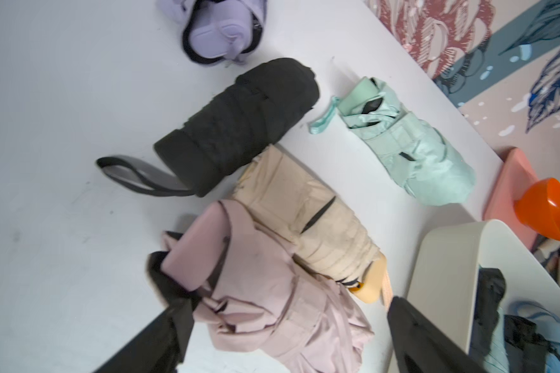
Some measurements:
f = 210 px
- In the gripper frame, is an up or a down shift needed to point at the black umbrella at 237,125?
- Up.
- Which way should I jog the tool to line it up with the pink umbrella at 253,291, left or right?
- Left.
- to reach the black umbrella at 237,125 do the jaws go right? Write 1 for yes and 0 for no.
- 0
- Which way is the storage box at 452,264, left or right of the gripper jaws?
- Right.
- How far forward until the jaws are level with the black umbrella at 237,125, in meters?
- 0.119 m.
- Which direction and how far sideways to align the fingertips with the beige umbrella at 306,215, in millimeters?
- 13 mm right.
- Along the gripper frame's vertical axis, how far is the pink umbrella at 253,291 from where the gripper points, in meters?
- 0.029 m down.
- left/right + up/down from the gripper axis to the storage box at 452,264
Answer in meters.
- 0.177 m right, 0.089 m down.
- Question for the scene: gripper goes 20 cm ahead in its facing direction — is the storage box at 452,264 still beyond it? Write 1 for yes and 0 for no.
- 0
